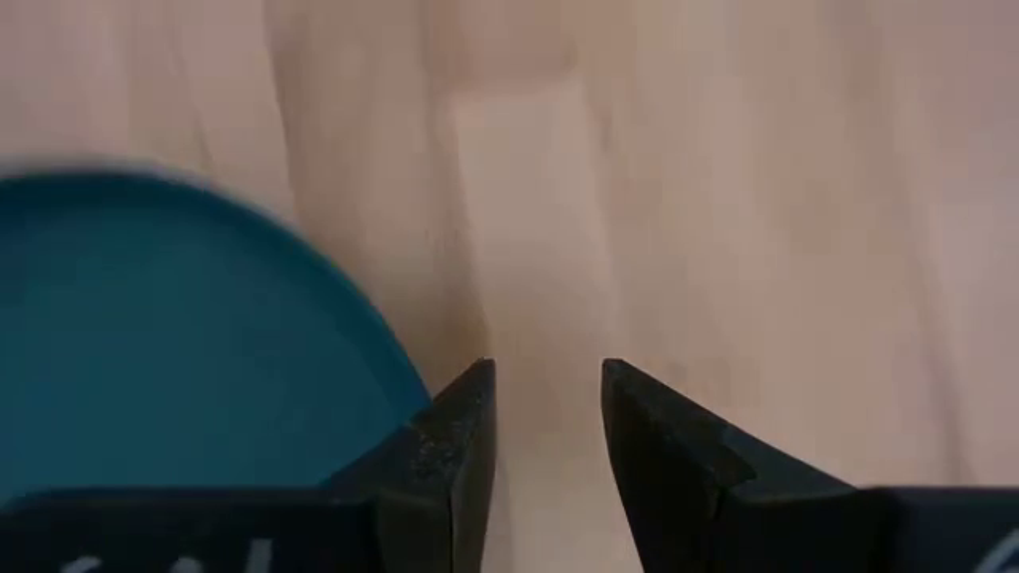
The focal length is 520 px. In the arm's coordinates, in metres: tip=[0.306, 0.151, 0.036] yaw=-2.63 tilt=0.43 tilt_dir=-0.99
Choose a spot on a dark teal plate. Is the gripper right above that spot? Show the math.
Dark teal plate: at (207, 368)
Going straight down, the gripper lands at: (548, 361)
Error right in the image ≈ -0.102 m
Error up in the image ≈ -0.001 m
Image right, in the arm's axes = (cos(yaw), sin(yaw)) = (cos(-2.63), sin(-2.63)) = (-0.872, -0.490)
Image up, in the arm's axes = (-sin(yaw), cos(yaw)) = (0.490, -0.872)
Move = error right × image right + error up × image up = -0.102 × (-0.872, -0.490) + (-0.001) × (0.490, -0.872) = (0.088, 0.051) m
Goal = tip + move = (0.306, 0.151) + (0.088, 0.051) = (0.394, 0.202) m
Length of the move = √(0.088² + 0.051²) = 0.102 m
Lined up (within 0.02 m)? 0.102 ≥ 0.02, so no
